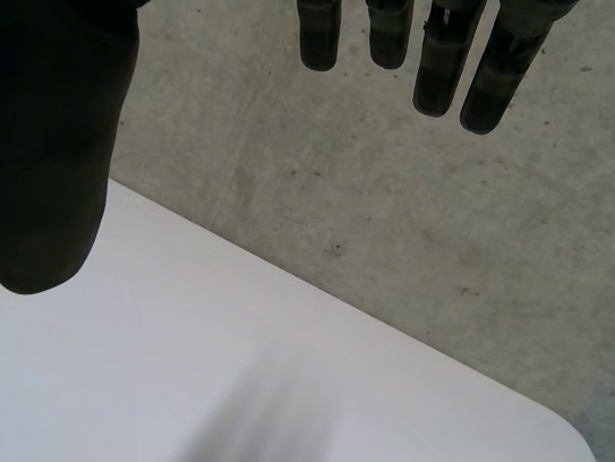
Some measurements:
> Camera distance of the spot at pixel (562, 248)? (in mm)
624
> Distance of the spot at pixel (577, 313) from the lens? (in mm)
640
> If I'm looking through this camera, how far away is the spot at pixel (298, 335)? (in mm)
572
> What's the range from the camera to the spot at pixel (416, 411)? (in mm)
518
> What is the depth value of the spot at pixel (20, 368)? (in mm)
352
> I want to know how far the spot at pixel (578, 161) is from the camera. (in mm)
594
